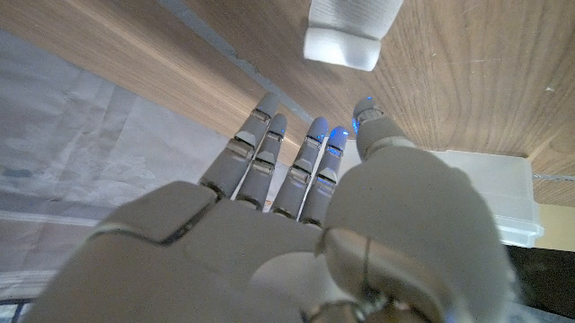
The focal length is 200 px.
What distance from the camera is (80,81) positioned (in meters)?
0.300

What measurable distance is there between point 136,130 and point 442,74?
43.6 centimetres

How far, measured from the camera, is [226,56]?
0.199m

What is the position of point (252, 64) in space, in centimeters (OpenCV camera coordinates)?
(-3.8, -9.7, 20.1)

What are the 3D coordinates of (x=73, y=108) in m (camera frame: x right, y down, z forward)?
(-0.319, -0.082, 0.293)

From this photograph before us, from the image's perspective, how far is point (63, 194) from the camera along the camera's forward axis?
281 millimetres

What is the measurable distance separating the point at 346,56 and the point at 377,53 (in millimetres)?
22

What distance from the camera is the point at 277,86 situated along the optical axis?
0.758ft

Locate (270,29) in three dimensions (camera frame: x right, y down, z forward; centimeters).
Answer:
(-1.6, -10.0, 15.6)

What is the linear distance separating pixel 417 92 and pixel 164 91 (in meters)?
0.346

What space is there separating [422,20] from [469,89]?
3.44 inches

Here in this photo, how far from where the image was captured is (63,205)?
0.921 ft

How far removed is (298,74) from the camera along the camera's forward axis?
0.200 metres

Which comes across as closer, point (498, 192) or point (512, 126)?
point (512, 126)

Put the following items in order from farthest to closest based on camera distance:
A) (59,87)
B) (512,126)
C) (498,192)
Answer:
(59,87), (498,192), (512,126)

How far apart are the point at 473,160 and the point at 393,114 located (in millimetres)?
141

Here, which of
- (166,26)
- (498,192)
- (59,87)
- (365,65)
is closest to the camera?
(365,65)

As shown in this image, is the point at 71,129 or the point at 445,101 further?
the point at 71,129

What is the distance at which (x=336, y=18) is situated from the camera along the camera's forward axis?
0.135 meters

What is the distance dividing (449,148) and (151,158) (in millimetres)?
486

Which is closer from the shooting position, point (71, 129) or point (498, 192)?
point (498, 192)

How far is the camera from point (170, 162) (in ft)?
1.277

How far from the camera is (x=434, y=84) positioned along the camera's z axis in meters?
0.174
